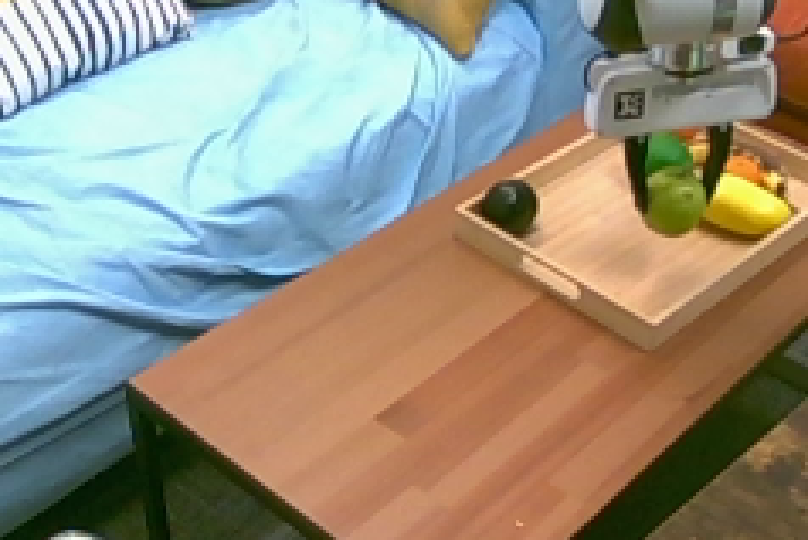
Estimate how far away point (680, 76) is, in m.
1.357
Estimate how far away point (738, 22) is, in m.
1.223
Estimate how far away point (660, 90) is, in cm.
137.4
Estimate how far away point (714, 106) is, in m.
1.392
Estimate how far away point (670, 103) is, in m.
1.380
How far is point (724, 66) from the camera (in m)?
1.364
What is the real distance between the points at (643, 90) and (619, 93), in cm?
2.6
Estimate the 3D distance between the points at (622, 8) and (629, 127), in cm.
21.5
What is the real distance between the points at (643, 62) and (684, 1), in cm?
16.7
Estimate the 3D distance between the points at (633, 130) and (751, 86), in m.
0.131
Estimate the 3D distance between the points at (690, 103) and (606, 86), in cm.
9.6
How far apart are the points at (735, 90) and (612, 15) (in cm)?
24.5
